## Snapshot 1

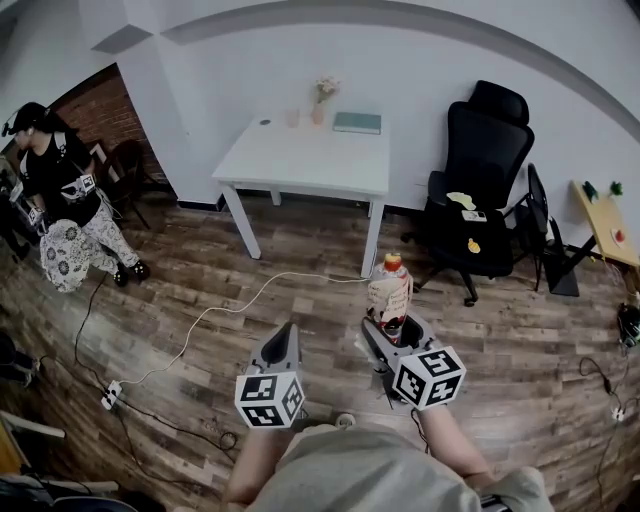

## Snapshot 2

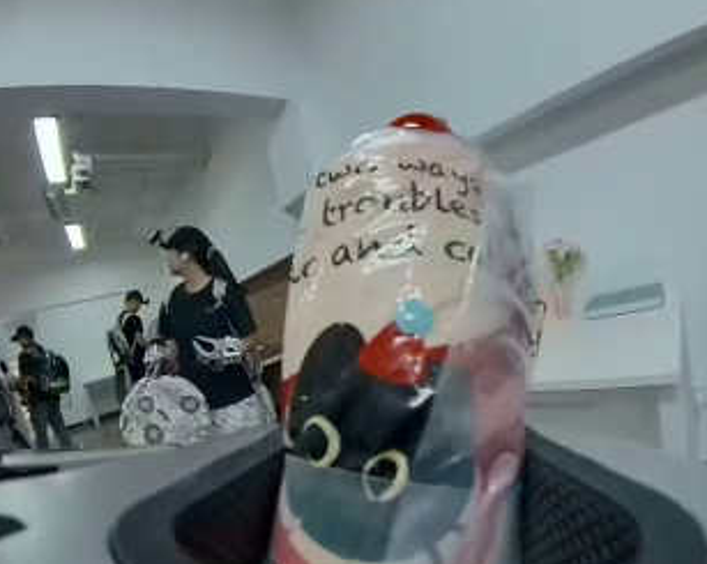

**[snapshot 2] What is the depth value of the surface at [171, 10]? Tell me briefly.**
Depth: 1392 mm.

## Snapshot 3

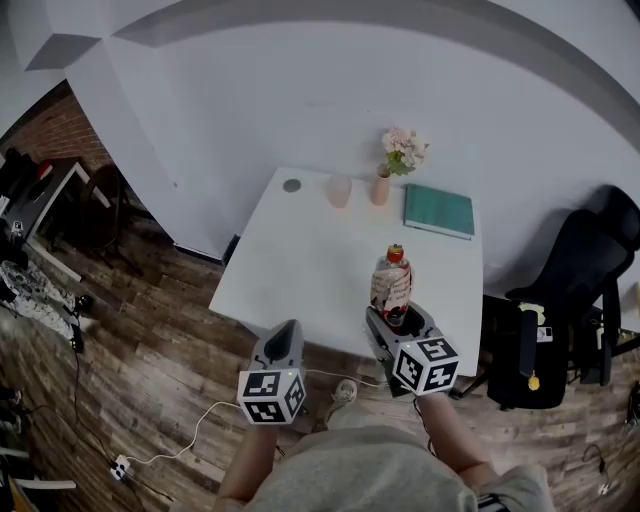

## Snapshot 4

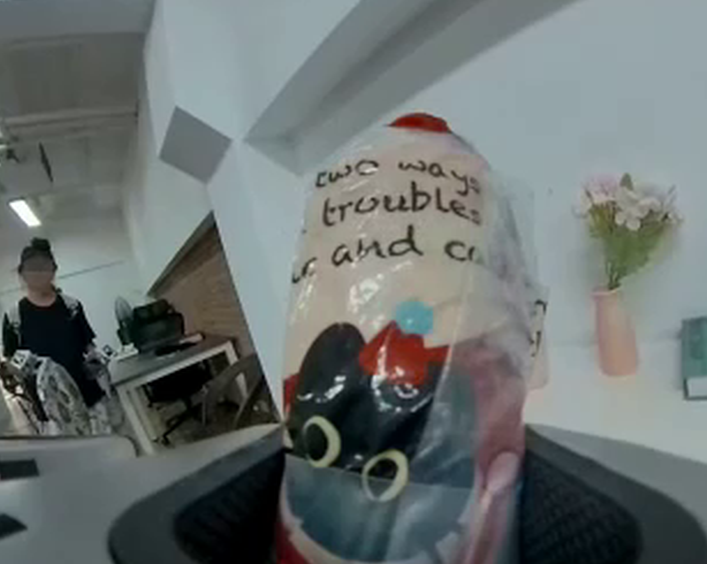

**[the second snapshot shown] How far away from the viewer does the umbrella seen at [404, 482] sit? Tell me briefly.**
The umbrella seen at [404, 482] sits about 65 mm away.

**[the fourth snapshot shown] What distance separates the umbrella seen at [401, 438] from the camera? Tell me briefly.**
Around 66 mm.

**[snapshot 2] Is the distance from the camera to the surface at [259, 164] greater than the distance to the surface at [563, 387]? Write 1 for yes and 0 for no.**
1

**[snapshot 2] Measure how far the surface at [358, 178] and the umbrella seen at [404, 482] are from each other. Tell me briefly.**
They're about 70 mm apart.

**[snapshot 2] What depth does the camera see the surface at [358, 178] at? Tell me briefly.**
Maybe 84 mm.

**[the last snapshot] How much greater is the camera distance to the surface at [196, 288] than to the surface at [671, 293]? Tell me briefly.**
Looks like 2473 mm.

